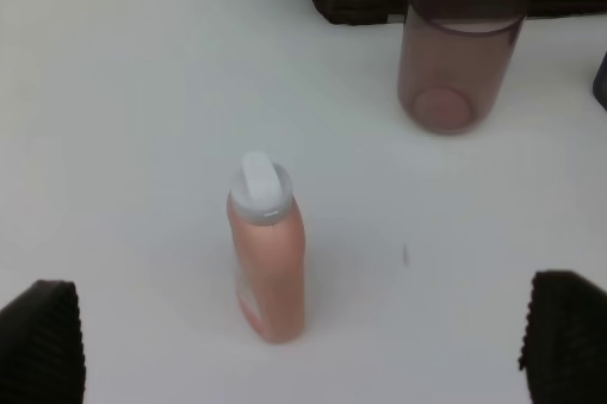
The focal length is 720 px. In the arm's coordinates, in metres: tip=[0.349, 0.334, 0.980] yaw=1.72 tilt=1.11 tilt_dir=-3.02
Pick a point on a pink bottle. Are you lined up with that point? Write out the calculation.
Pink bottle: pixel (268, 262)
Where the gripper would land if it went straight down: below the image
Gap right in the image ≈ 0.001 m
Gap up in the image ≈ 0.102 m
Image right, in the arm's axes = (cos(yaw), sin(yaw)) = (cos(1.72), sin(1.72)) = (-0.149, 0.989)
Image up, in the arm's axes = (-sin(yaw), cos(yaw)) = (-0.989, -0.149)
Move = gap right × image right + gap up × image up = 0.001 × (-0.149, 0.989) + 0.102 × (-0.989, -0.149) = (-0.101, -0.014) m
Goal = tip + move = (0.349, 0.334) + (-0.101, -0.014) = (0.248, 0.320) m
Length of the move = √((-0.101)² + (-0.014)²) = 0.102 m
Lined up (within 0.02 m)? 0.102 ≥ 0.02, so no
